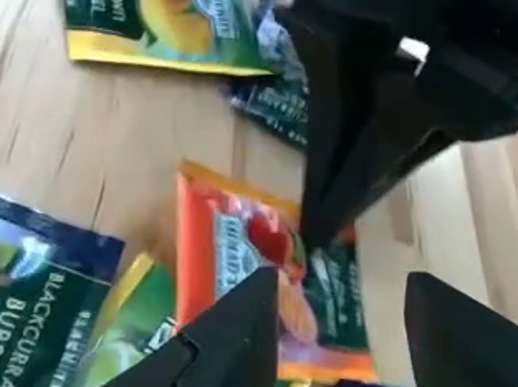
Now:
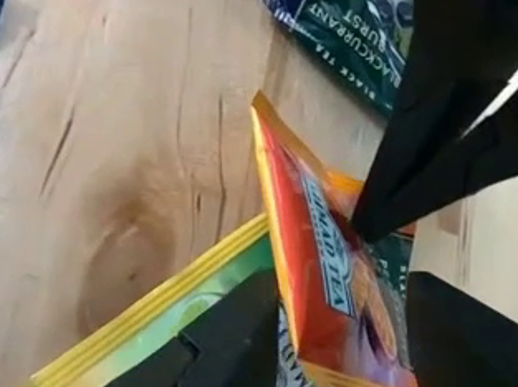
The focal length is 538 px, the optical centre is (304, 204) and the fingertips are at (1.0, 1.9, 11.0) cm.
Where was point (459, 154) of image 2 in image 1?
[358, 160]
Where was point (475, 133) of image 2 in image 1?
[364, 142]
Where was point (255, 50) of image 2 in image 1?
[223, 130]
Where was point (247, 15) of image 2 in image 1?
[214, 108]
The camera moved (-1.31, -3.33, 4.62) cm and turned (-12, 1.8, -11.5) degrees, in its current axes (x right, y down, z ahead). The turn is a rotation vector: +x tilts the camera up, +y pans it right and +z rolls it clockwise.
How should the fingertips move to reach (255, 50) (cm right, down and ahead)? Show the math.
In image 1: (223, 130)
Lens distortion: small
Without the rotation = (223, 130) rotated by (12, -1.8, 11.5) degrees = (230, -8)
Disparity in y = -8 - 50 = -58 px
Pixels from centre = -8 - 204 = -212 px
Depth = (focal length * move down - pixels from centre * move ahead) / disparity = (538 * (-3.33) - (-212) * 4.62) / (-58) = (-1791.54 - (-979.44)) / (-58) = -812.1 / (-58) = 14.0 cm
Right of the camera = (x - centre x) * depth / focal length = (255 - 304) * 14.0 / 538 = -1.3 cm
Down from the camera = (y - centre y) * depth / focal length = (50 - 204) * 14.0 / 538 = -4.0 cm
From the fingertips = (right, down, depth) - fingertips = (-1.3, -4.0, 14.0) - (1.0, 1.9, 11.0) = (-2.3, -5.9, 3.0) cm
Would the fingertips close on that exact spot? no
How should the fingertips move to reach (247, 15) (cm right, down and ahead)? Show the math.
In image 1: (214, 108)
Lens distortion: small
Without the rotation = (214, 108) rotated by (12, -1.8, 11.5) degrees = (224, -34)
Disparity in y = -34 - 15 = -49 px
Pixels from centre = -34 - 204 = -238 px
Depth = (focal length * move down - pixels from centre * move ahead) / disparity = (538 * (-3.33) - (-238) * 4.62) / (-49) = (-1791.54 - (-1099.56)) / (-49) = -691.98 / (-49) = 14.1 cm
Right of the camera = (x - centre x) * depth / focal length = (247 - 304) * 14.1 / 538 = -1.5 cm
Down from the camera = (y - centre y) * depth / focal length = (15 - 204) * 14.1 / 538 = -5.0 cm
From the fingertips = (right, down, depth) - fingertips = (-1.5, -5.0, 14.1) - (1.0, 1.9, 11.0) = (-2.5, -6.9, 3.1) cm
Would the fingertips close on that exact spot? no
